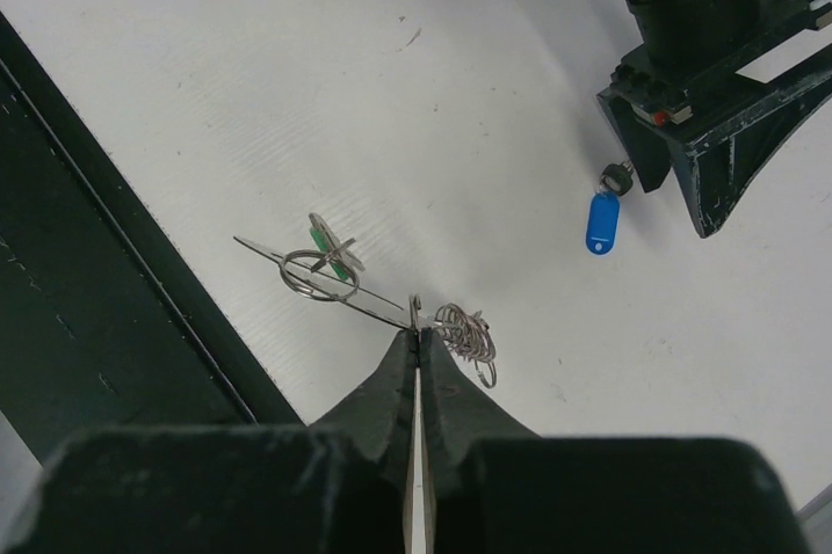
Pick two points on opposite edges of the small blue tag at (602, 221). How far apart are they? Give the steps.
True size ≈ 4.9 cm
Endpoints: (597, 254), (607, 191)
Size in pixels = sqrt((607 - 597)^2 + (254 - 191)^2) = 64 px
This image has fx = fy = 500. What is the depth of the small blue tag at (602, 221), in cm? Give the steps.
Distance from the camera = focal length * true size / size in pixels = 500 * 4.9 / 64 = 38.3 cm
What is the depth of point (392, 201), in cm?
37.3
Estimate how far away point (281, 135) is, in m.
0.364
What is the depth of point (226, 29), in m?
0.361
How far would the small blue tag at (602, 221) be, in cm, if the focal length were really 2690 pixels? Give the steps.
Distance from the camera = focal length * true size / size in pixels = 2690 * 4.9 / 64 = 206.0 cm
